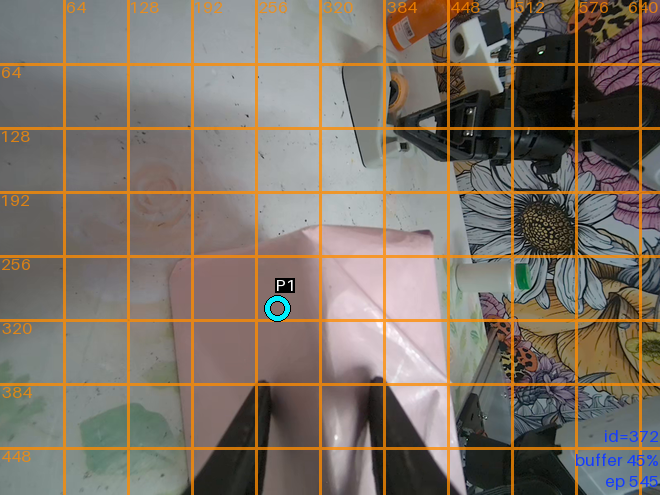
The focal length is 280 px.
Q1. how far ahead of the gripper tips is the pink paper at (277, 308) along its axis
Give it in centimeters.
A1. Roughly 1.2 cm.

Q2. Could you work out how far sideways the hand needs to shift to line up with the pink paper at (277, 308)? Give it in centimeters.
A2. Left by 1.3 cm.

